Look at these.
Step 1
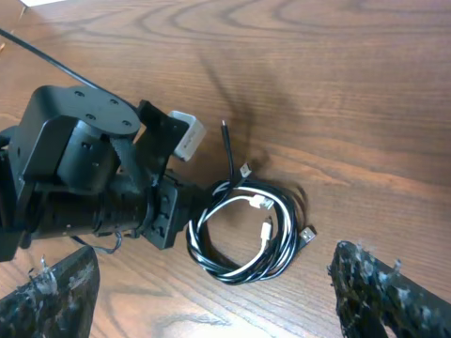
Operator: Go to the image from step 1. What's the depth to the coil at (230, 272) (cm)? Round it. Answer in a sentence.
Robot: Relative to the camera, the coil at (230, 272) sits at a depth of 34 cm.
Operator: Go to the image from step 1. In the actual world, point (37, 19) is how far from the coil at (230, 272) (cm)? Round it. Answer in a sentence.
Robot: Measured point to point, point (37, 19) and the coil at (230, 272) are 87 cm apart.
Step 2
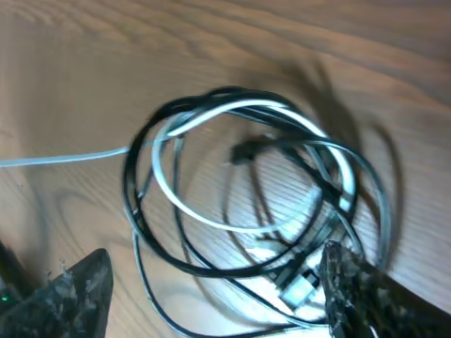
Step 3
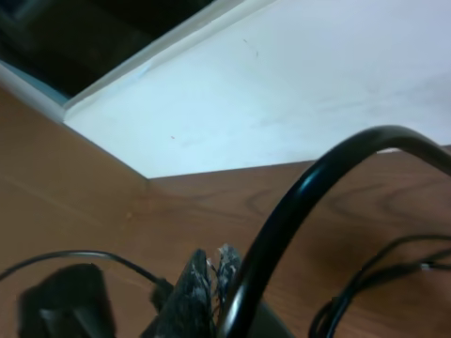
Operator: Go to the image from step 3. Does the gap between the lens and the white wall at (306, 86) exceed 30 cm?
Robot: Yes.
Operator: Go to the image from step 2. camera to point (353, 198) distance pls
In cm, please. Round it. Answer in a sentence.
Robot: The distance between the lens and point (353, 198) is 19 cm.
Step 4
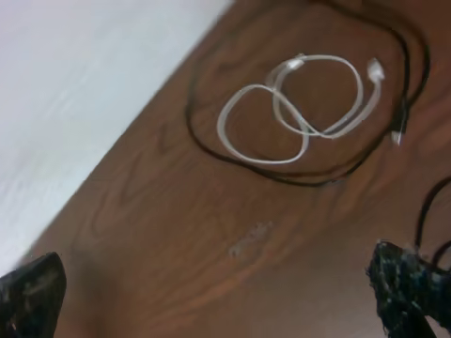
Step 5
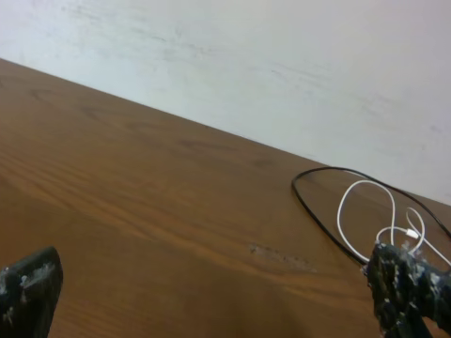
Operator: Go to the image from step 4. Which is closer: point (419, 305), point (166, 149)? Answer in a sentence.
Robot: Between point (419, 305) and point (166, 149), the one closer to the camera is point (419, 305).
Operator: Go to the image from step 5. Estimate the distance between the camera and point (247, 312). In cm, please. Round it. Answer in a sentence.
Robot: The picture puts point (247, 312) at a depth of 29 cm.
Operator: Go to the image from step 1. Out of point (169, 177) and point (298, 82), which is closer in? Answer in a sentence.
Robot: Between point (169, 177) and point (298, 82), the one more in the foreground is point (169, 177).
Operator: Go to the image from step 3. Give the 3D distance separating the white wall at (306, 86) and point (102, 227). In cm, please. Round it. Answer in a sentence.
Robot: A straight line from the white wall at (306, 86) to point (102, 227) would be 80 cm long.
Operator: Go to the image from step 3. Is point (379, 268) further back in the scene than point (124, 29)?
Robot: No.
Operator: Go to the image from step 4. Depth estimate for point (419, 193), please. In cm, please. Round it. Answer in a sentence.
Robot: Point (419, 193) appears at a camera distance of 34 cm.
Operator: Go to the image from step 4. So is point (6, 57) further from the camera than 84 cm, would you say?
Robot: No.
